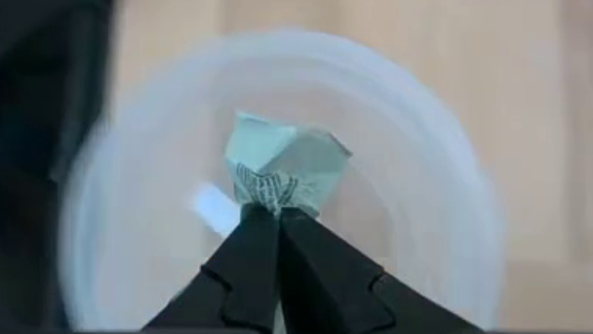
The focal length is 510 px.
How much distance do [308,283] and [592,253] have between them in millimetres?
115

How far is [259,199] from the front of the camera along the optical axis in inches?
4.33

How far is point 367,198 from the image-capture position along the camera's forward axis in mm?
172

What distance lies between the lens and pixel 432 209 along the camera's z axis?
169mm

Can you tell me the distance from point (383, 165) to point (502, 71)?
0.048 metres

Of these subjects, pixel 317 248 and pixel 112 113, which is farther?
pixel 112 113

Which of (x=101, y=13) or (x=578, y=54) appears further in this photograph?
(x=101, y=13)

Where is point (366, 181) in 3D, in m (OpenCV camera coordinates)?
(0.022, 0.004, 0.173)

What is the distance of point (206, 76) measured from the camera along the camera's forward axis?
13.5cm

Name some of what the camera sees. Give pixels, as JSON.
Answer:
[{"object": "crumpled sachet", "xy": [286, 157]}]

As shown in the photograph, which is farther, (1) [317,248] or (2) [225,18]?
(2) [225,18]

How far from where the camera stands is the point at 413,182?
0.171 meters

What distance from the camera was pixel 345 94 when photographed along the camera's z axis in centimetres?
17.3

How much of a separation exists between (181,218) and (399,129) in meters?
0.082

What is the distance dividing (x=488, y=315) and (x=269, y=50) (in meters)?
0.102

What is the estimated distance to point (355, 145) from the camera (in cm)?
17.5

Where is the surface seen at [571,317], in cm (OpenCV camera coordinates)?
(7.7, 4.3, 15.8)

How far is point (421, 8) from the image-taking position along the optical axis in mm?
179
